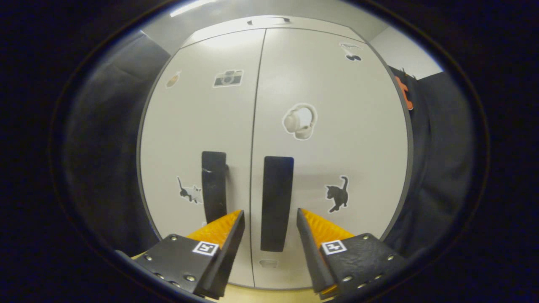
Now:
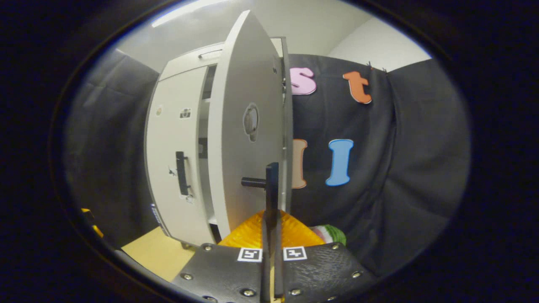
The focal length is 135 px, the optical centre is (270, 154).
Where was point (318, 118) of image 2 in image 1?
hidden
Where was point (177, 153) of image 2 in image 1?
[209, 155]
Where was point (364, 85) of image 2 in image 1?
[405, 91]
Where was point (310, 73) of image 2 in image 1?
hidden
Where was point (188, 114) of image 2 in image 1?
[234, 79]
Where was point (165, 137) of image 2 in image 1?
[177, 123]
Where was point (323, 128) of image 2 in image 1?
hidden
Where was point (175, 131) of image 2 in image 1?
[203, 109]
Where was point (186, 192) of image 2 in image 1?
hidden
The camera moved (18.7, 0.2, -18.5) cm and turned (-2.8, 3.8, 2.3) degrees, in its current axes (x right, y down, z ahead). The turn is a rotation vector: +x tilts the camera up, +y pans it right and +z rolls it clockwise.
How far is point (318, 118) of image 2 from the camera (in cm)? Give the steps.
Match in image 1: hidden, so can't triangulate
Depth by eye ≈ 71.8 cm
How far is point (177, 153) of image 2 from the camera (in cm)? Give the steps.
Match in image 1: (209, 155)
Lens distortion: too large to triangulate
Depth by eye ≈ 32.5 cm
